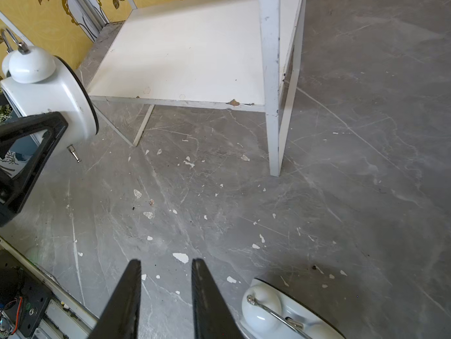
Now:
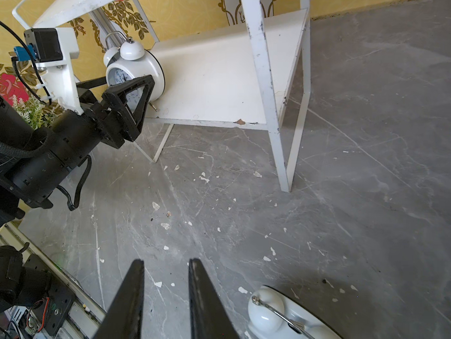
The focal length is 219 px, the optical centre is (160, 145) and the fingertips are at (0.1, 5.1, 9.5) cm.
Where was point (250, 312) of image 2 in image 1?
[243, 308]
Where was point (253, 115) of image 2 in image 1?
[248, 95]
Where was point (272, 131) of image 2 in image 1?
[270, 114]
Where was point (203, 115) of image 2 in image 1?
[190, 95]
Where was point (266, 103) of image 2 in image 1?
[268, 81]
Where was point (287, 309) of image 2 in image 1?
[283, 307]
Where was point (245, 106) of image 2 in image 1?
[239, 85]
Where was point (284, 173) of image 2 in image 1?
[276, 156]
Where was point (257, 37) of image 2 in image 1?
out of view
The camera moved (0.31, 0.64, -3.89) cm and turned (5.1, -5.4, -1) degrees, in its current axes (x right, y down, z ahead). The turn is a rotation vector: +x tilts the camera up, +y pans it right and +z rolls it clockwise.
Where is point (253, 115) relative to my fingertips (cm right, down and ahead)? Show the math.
Match in image 1: (248, 95)
Lens distortion: small
Without the rotation = (248, 95) rotated by (-5.1, 5.4, 1) degrees = (272, 115)
Shift in x = 272 − 253 = 19 px
Pixels from centre = 272 − 160 = 112 px
Depth = (focal length × move right − pixels from centre × move ahead) / shift = (219 × 0.31 − 112 × (-3.89)) / 19 = (67.89 − (-435.68)) / 19 = 503.57 / 19 = 26.5 cm
Right of the camera ≈ 11.2 cm
Down from the camera ≈ -3.4 cm
Offset = (right, down, depth) − fingertips = (11.2, -3.4, 26.5) − (0.1, 5.1, 9.5) = (11.1, -8.5, 17.0) cm
Between the fingers? no
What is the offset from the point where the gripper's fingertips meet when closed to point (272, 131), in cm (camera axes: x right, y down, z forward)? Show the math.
Match in image 1: (270, 114)
Lens distortion: small
Without the rotation = (270, 114) rotated by (-5.1, 5.4, 1) degrees = (297, 135)
Shift in x = 297 − 272 = 25 px
Pixels from centre = 297 − 160 = 137 px
Depth = (focal length × move right − pixels from centre × move ahead) / shift = (219 × 0.31 − 137 × (-3.89)) / 25 = (67.89 − (-532.93)) / 25 = 600.82 / 25 = 24.0 cm
Right of the camera ≈ 12.2 cm
Down from the camera ≈ -1.4 cm
Offset = (right, down, depth) − fingertips = (12.2, -1.4, 24.0) − (0.1, 5.1, 9.5) = (12.1, -6.5, 14.5) cm
Between the fingers? no
